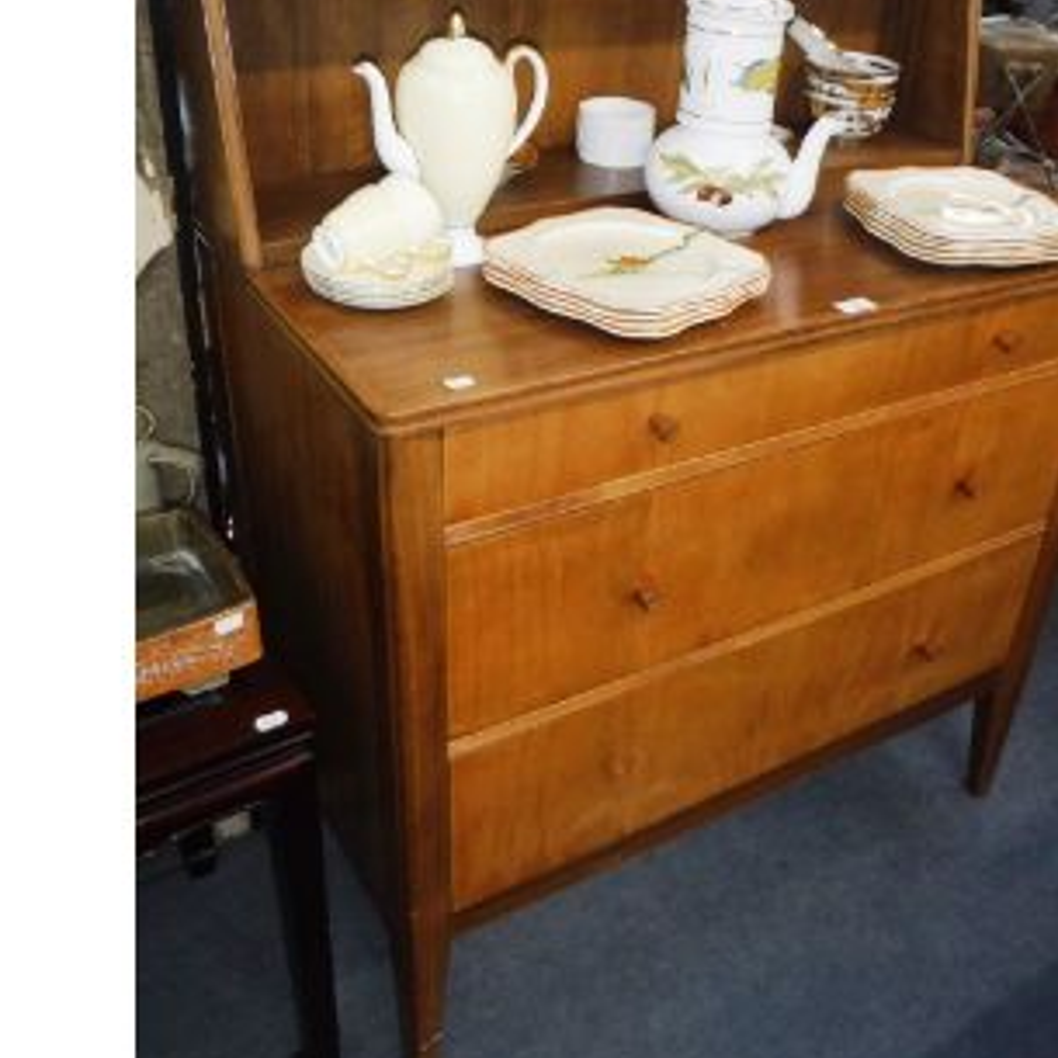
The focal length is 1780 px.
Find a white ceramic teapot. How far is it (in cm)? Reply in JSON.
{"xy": [733, 116], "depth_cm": 165.5}
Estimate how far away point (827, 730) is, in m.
1.866
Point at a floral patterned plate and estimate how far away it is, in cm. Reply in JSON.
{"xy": [626, 268], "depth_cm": 154.0}
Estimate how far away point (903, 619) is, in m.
1.846
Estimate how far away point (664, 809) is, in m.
1.765
